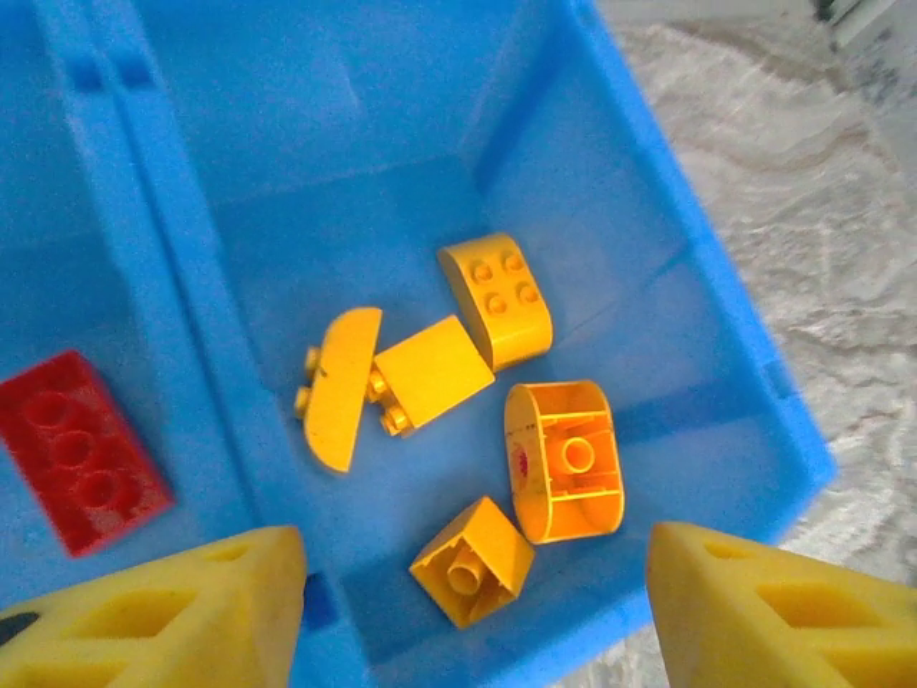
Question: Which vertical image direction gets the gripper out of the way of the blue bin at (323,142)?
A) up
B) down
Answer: B)

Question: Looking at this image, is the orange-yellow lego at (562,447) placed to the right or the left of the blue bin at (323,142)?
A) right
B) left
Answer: A)

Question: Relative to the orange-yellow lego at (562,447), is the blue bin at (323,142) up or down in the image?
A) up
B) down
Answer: A)

